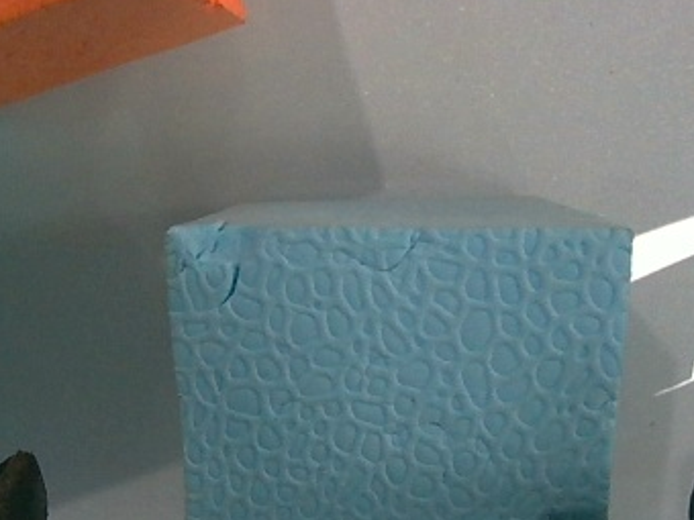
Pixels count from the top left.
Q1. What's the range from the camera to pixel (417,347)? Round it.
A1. ~0.10 m

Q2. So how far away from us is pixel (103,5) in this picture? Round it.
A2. ~0.11 m

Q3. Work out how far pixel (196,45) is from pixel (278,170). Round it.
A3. ~0.03 m

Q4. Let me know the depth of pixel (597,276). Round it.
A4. ~0.10 m

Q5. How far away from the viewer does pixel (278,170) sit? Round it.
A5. ~0.17 m

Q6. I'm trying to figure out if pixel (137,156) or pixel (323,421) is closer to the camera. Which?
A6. Pixel (323,421)

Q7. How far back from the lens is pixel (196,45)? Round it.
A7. ~0.17 m

